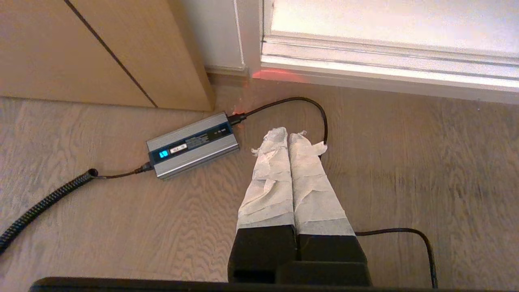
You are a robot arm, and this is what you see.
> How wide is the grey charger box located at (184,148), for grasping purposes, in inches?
4.4in
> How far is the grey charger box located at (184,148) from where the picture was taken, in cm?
70.4cm
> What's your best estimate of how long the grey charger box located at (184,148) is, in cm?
22.8cm
